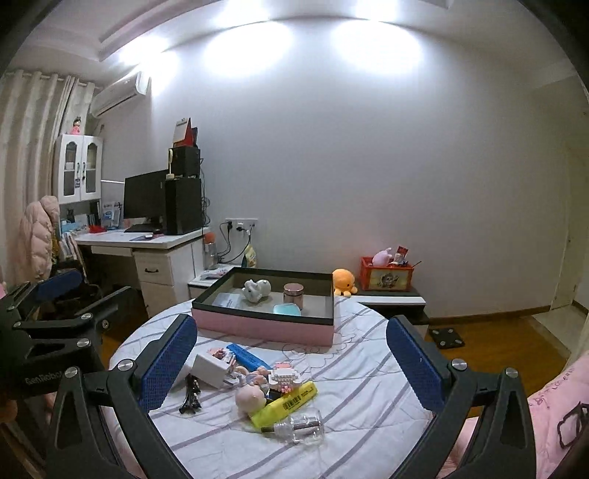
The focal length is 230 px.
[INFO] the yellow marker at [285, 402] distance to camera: 0.239 m
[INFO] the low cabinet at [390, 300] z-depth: 1.183 m
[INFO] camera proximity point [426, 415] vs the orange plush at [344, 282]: point [426, 415]
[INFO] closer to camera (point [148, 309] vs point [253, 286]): point [253, 286]
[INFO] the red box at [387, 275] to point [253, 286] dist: 1.030 m
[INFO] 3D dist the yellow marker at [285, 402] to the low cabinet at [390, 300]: 1.110 m
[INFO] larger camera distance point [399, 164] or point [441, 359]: point [399, 164]
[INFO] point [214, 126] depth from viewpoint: 1.421 m
